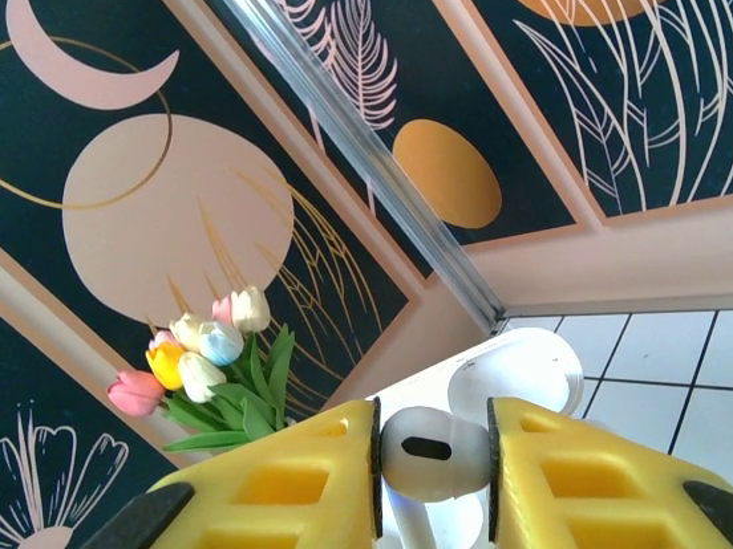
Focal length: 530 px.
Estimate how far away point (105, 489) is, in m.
0.523
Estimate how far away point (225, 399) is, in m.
0.464
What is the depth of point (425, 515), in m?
0.097
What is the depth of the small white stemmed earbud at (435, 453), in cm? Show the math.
Real span ≈ 1.4 cm
Opposite edges: (435, 410), (435, 501)
Span in the image = 501 - 410 = 91 px
Depth = focal length * real span / span in the image = 530 * 1.4 / 91 = 8.2 cm
